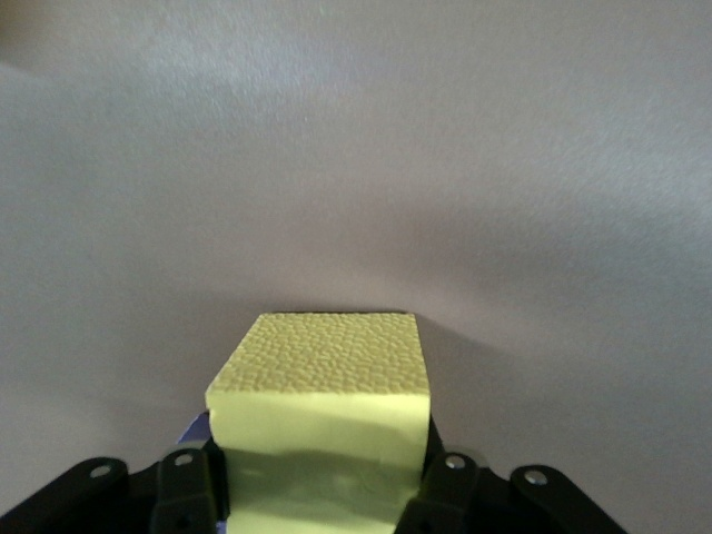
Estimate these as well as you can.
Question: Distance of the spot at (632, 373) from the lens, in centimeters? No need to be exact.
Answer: Approximately 17cm.

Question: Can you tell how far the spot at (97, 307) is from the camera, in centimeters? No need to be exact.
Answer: The depth is 18cm.

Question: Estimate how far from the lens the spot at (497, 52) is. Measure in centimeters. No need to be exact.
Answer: Looks like 14cm.

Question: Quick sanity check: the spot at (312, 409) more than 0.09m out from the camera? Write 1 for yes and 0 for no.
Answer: 1

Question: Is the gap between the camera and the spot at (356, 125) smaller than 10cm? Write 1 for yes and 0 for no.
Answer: 0

